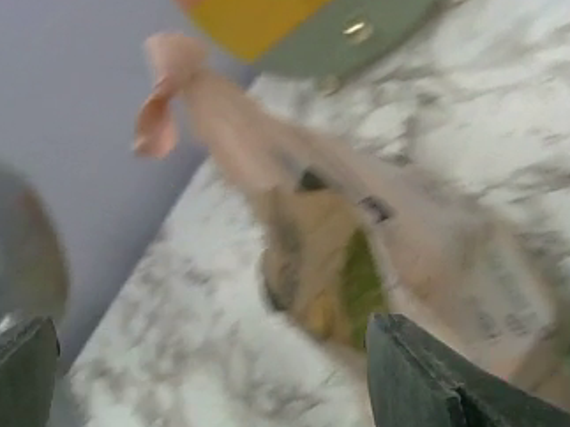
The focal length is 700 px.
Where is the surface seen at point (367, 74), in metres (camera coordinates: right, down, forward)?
(0.081, -0.137, 0.702)

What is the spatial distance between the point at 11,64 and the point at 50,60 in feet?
0.140

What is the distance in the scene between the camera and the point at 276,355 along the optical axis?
1.970 ft

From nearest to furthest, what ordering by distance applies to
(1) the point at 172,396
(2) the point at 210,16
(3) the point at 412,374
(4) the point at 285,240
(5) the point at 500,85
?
(3) the point at 412,374, (4) the point at 285,240, (5) the point at 500,85, (2) the point at 210,16, (1) the point at 172,396

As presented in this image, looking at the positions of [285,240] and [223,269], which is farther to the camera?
[223,269]

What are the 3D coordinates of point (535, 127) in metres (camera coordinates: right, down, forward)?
(0.182, -0.062, 0.520)

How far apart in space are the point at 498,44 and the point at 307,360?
30.5 centimetres

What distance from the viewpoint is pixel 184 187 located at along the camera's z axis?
88.0 centimetres

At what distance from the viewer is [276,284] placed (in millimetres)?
318

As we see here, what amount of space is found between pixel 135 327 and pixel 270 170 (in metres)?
0.552

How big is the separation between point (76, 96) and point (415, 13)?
39.8cm

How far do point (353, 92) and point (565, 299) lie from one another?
0.336m

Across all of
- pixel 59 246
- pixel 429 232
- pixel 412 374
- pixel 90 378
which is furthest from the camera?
pixel 90 378

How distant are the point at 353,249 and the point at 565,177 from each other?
0.763 ft

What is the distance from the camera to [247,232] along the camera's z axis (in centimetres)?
72.1

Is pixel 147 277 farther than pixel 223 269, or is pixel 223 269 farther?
pixel 147 277

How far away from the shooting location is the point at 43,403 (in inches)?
5.13

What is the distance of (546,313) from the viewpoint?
14.46 inches

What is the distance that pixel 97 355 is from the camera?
32.51 inches

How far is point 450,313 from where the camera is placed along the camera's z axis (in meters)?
0.333

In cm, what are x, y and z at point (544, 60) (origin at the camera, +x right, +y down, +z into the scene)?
(19.7, -11.6, 54.6)

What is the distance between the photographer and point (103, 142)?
2.745ft

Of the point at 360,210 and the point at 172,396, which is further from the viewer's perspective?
the point at 172,396
